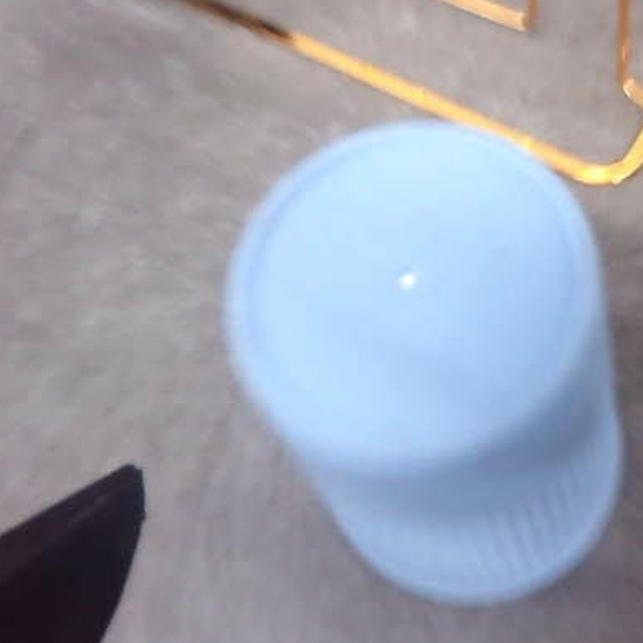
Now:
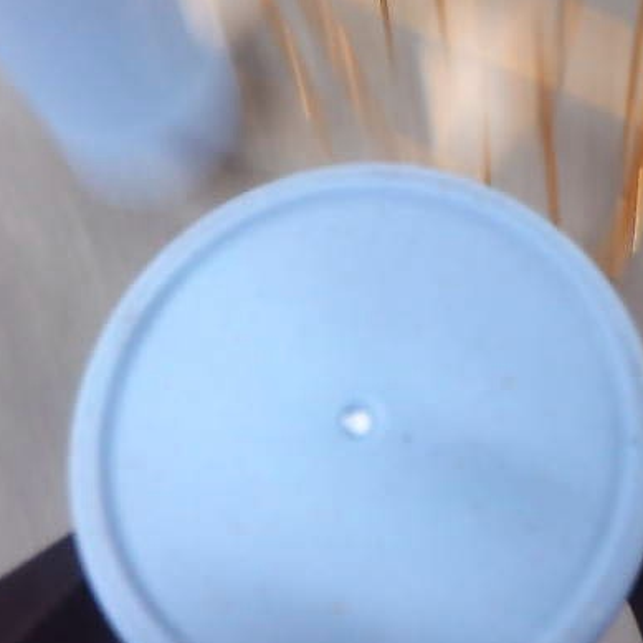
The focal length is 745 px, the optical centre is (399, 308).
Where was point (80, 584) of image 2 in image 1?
on the gripper
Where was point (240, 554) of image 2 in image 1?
moved
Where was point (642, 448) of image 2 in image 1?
moved
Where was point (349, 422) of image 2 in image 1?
moved
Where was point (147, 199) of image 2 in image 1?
[111, 18]
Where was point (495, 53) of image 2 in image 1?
out of view
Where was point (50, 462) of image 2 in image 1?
out of view
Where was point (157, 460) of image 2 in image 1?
moved
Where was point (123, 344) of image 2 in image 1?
moved
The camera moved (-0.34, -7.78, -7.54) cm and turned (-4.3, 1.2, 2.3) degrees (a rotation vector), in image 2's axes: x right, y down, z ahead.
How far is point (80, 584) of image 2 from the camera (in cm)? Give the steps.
In image 1: it moves with the camera, so can't triangulate
Depth by eye ≈ 8.3 cm
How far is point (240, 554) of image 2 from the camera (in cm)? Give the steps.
In image 1: it moved, so can't triangulate
Depth by eye ≈ 7.5 cm
